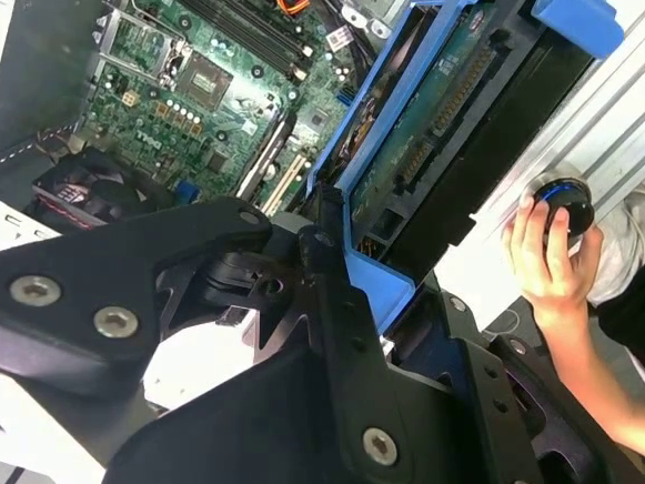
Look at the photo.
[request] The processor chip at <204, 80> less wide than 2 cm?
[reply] No.
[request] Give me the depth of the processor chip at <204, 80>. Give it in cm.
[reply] 41.8 cm.
